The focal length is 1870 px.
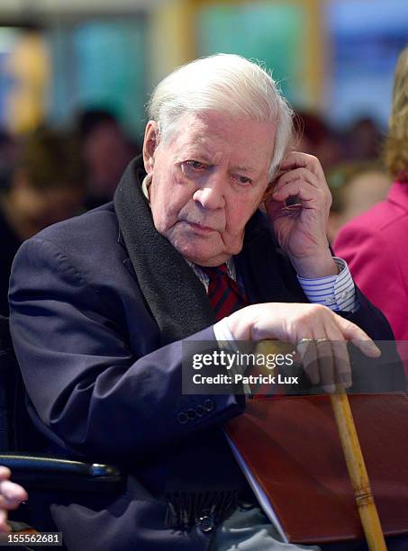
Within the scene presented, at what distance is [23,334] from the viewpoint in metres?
4.79

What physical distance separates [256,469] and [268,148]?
1.05m

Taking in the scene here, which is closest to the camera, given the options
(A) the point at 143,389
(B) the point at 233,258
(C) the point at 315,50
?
(A) the point at 143,389

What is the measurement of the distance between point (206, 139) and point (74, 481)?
1.00 meters

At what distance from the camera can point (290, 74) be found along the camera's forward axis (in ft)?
64.1

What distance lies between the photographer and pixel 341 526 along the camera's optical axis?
4.45 meters

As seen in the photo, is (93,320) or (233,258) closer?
(93,320)

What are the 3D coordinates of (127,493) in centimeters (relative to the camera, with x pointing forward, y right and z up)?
(457, -19, -54)

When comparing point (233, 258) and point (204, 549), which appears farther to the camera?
point (233, 258)

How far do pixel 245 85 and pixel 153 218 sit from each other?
446 millimetres

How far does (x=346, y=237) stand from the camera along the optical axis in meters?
6.48

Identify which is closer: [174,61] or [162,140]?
[162,140]

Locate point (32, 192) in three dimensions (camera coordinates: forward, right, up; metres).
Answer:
(10.60, -0.97, 0.47)

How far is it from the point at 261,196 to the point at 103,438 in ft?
3.67

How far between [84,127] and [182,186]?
32.0 ft

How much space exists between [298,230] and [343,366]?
1.26 metres

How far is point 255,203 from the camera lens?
206 inches

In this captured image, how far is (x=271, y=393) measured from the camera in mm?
4677

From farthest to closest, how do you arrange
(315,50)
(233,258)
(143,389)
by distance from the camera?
(315,50), (233,258), (143,389)

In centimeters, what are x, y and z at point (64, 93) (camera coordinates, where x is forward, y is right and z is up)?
(2165, -162, 212)

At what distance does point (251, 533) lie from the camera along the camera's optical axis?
4434 millimetres

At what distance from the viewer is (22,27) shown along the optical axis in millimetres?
18468

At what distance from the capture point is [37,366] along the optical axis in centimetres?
468
